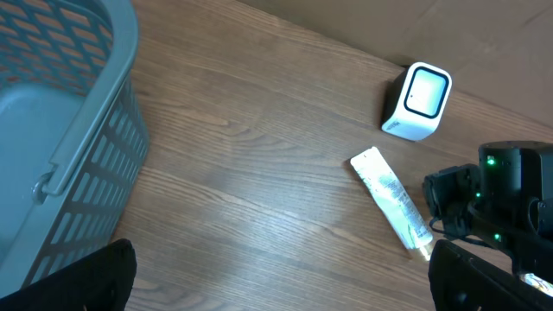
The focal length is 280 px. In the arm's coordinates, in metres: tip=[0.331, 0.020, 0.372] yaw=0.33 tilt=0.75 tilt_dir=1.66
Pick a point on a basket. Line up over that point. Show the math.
Basket: at (78, 130)
Where the gripper would land: (226, 237)
Offset right in the picture ≈ -0.119 m
Offset up in the picture ≈ 0.076 m
Picture right, in the arm's axes = (cos(yaw), sin(yaw)) = (cos(0.33), sin(0.33)) = (0.946, 0.324)
Picture up, in the arm's axes = (-sin(yaw), cos(yaw)) = (-0.324, 0.946)
Move = offset right · picture right + offset up · picture up = -0.119 · (0.946, 0.324) + 0.076 · (-0.324, 0.946) = (-0.137, 0.033) m
Goal = tip + move = (0.331, 0.020) + (-0.137, 0.033) = (0.194, 0.053) m
Length of the move = √((-0.137)² + 0.033²) = 0.141 m
Lined up already (within 0.02 m)? 0.141 ≥ 0.02, so no
